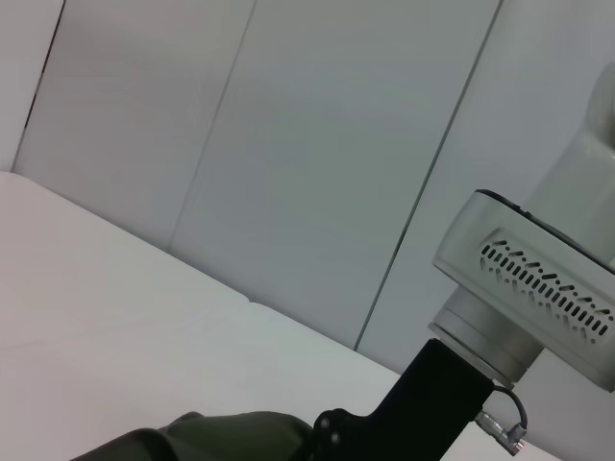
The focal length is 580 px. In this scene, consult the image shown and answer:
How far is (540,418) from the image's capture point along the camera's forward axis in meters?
0.83

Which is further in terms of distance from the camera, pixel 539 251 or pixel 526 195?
pixel 526 195

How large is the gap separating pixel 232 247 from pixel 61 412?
1.825ft

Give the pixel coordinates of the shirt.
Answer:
(211, 438)

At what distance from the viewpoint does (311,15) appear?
934 millimetres

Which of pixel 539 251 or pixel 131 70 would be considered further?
pixel 131 70

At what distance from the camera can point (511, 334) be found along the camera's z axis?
343 millimetres

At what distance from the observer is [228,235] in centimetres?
100.8

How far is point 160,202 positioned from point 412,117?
47.1 cm

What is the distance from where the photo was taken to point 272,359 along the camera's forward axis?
747 mm

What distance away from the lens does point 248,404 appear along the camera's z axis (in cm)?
60.1

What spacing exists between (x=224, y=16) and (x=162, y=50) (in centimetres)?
13.1

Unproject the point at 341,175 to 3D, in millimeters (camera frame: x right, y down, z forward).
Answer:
(65, -95, 928)

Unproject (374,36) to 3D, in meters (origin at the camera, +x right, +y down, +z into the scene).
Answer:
(0.112, -0.303, 0.897)

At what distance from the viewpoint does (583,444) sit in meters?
0.81

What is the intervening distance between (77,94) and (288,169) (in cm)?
45.4

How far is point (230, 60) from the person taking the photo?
39.10 inches

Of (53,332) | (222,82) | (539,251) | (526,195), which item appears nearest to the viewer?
(539,251)
